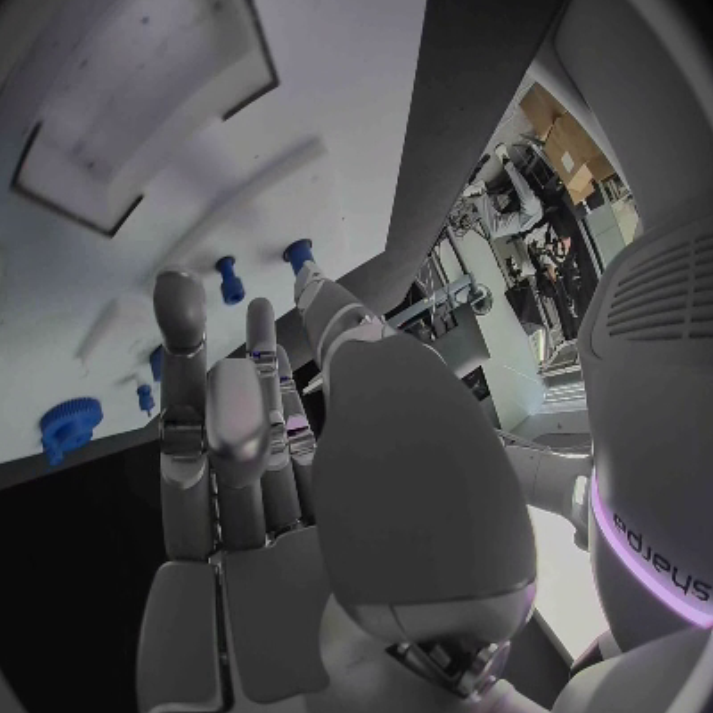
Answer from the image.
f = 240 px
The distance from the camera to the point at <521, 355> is 291.2 cm.
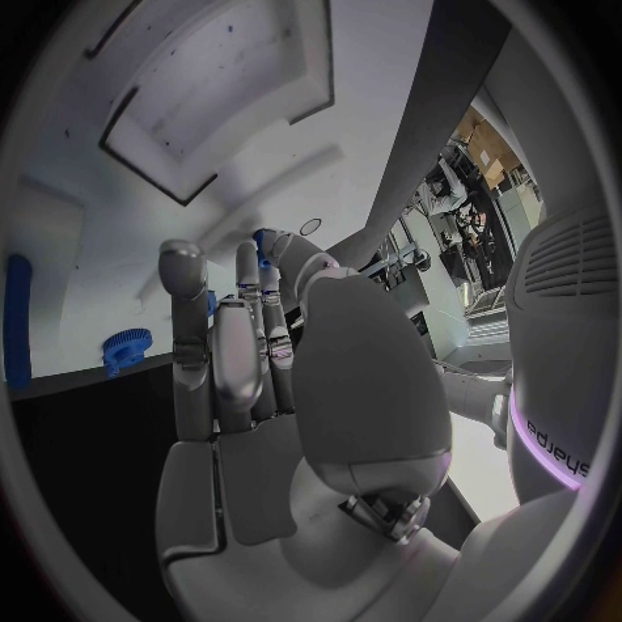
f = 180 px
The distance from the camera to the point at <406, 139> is 11.1 cm.
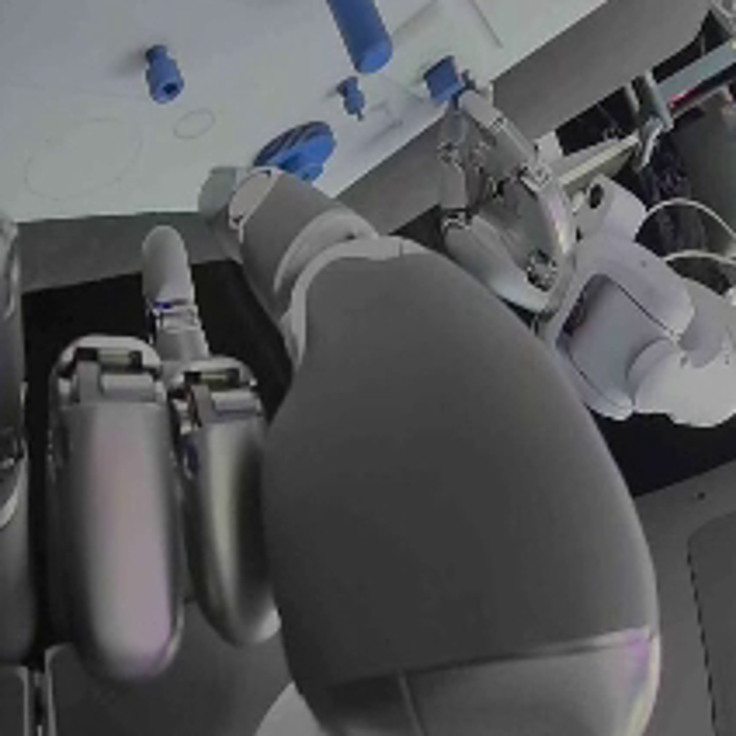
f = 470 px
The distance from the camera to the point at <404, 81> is 28.6 cm.
